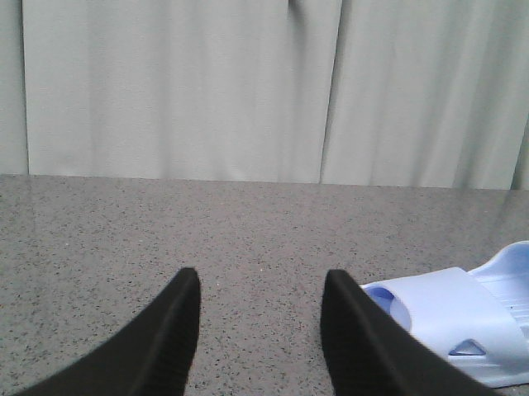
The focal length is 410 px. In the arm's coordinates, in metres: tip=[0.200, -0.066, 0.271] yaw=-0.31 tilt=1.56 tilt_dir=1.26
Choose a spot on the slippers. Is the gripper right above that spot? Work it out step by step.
Slippers: at (455, 326)
Where the gripper would land: below the image
Offset right in the image ≈ 0.152 m
Offset up in the image ≈ 0.140 m
Image right, in the arm's axes = (cos(yaw), sin(yaw)) = (cos(-0.31), sin(-0.31)) = (0.952, -0.305)
Image up, in the arm's axes = (-sin(yaw), cos(yaw)) = (0.305, 0.952)
Move = offset right × image right + offset up × image up = 0.152 × (0.952, -0.305) + 0.140 × (0.305, 0.952) = (0.187, 0.087) m
New position = tip + move = (0.200, -0.066) + (0.187, 0.087) = (0.387, 0.021) m
Length of the move = √(0.187² + 0.087²) = 0.206 m
Lined up (within 0.02 m)? 0.206 ≥ 0.02, so no
